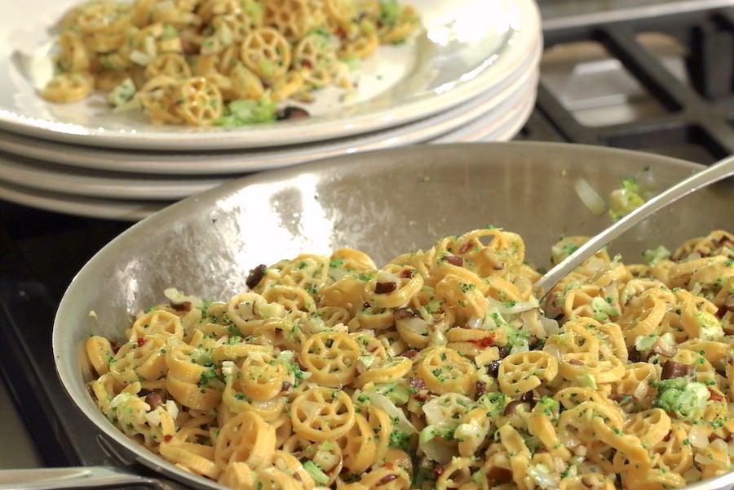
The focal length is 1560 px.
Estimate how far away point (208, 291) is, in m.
0.64
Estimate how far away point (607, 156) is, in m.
0.66
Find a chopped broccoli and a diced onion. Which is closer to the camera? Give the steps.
Chopped broccoli: at (248, 113), depth ≈ 74.0 cm
Diced onion: at (392, 412), depth ≈ 53.8 cm
Comparison: 53.8 < 74.0
Answer: diced onion
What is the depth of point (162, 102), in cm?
73.3
